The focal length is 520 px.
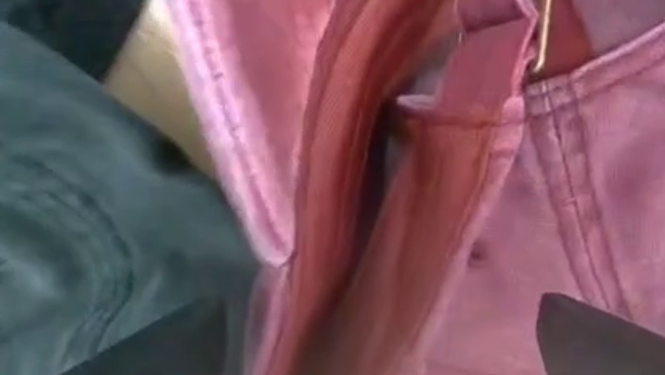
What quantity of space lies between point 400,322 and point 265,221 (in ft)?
0.099

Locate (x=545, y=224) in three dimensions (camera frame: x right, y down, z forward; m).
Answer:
(0.055, 0.010, 0.133)

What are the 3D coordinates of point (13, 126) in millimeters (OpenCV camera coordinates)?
(-59, -11, 97)

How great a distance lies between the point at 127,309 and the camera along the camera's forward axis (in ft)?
0.409

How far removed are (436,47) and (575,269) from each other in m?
0.069

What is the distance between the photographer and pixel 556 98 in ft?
0.401

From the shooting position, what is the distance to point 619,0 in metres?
0.120

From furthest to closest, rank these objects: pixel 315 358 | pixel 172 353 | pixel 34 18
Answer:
1. pixel 34 18
2. pixel 315 358
3. pixel 172 353

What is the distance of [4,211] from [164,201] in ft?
0.106

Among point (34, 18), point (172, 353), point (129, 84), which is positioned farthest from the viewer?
point (129, 84)

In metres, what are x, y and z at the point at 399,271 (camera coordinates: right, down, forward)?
(0.012, 0.016, 0.096)

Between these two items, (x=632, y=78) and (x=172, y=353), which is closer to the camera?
(x=172, y=353)

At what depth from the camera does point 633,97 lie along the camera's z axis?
12.2 cm

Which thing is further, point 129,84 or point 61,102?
point 129,84

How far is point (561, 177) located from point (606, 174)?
0.036ft

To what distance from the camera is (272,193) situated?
0.279 feet

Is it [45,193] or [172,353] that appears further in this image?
[45,193]

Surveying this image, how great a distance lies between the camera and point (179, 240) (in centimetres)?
12.3

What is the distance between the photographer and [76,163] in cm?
10.7

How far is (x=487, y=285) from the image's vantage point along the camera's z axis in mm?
141

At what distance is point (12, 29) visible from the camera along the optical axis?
3.59 inches

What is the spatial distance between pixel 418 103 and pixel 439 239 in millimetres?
32

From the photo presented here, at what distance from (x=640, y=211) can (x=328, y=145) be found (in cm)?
8.6
